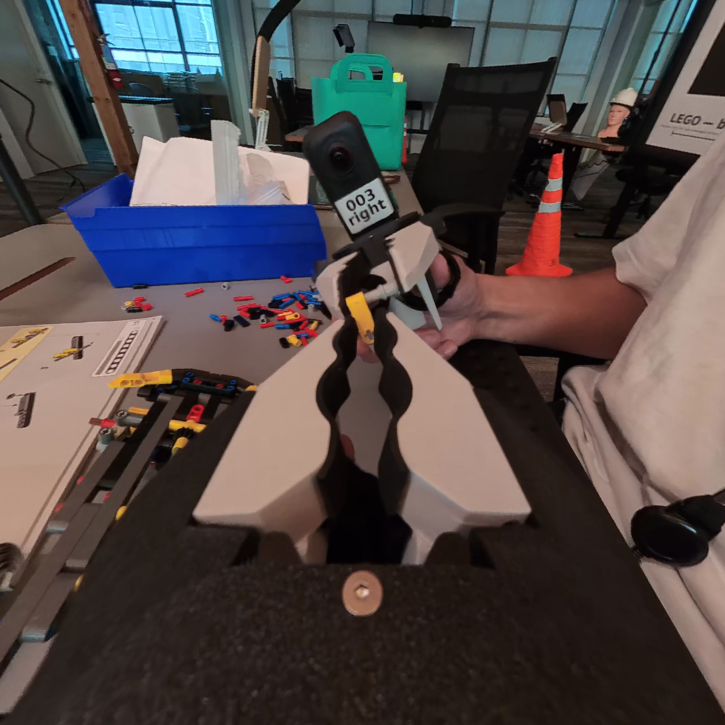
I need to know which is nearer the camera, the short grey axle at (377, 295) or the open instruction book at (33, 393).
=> The short grey axle
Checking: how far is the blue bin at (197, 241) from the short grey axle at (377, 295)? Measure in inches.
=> ~14.6 inches
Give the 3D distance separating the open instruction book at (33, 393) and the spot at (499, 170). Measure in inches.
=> ~47.3 inches
